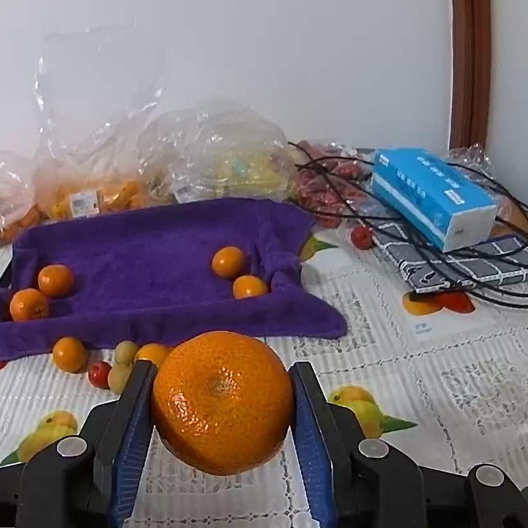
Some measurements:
Question: If one were laid flat on top of the other, which could end up completely hidden from above, the orange at (220,398) or the blue box at (433,193)?
Answer: The orange

Question: Could a hand that only just wraps around the blue box at (433,193) manage to wrap around the orange at (220,398)?
Answer: Yes

